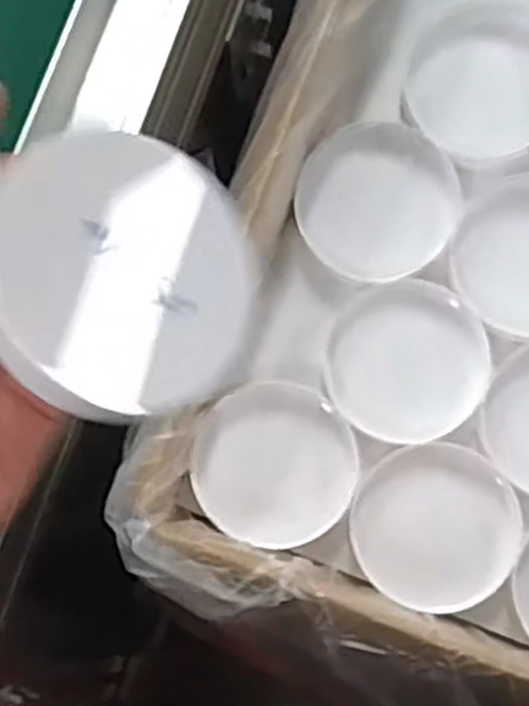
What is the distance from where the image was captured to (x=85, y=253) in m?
0.237

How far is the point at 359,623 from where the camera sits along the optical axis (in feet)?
1.199

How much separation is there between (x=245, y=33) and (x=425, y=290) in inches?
10.20

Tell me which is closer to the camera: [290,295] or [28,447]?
[28,447]

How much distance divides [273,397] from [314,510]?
59 mm

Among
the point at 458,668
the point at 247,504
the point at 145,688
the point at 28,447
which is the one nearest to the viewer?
the point at 28,447

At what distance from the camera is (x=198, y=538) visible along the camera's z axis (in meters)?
0.378

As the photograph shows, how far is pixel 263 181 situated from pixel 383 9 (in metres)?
0.130

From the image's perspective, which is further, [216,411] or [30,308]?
[216,411]

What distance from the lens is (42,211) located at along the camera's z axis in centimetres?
23.3

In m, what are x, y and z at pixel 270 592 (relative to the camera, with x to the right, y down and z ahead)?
(0.002, 0.102, 0.369)

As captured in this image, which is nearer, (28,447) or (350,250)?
(28,447)

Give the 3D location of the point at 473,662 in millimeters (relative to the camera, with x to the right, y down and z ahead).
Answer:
(87, 129, 357)

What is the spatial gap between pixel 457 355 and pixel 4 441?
23.0 centimetres

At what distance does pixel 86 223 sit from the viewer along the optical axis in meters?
0.239

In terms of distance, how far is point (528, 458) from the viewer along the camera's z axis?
1.370 ft

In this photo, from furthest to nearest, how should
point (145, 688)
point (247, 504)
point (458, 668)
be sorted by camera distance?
point (145, 688), point (247, 504), point (458, 668)

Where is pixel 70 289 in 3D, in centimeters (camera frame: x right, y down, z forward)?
(-5.1, -1.6, 23.3)

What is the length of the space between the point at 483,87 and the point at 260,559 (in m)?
0.254

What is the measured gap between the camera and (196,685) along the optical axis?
1001 millimetres

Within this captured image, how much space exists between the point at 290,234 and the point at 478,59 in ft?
0.404

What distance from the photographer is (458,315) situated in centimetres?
41.8

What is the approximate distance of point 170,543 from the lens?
1.234 ft
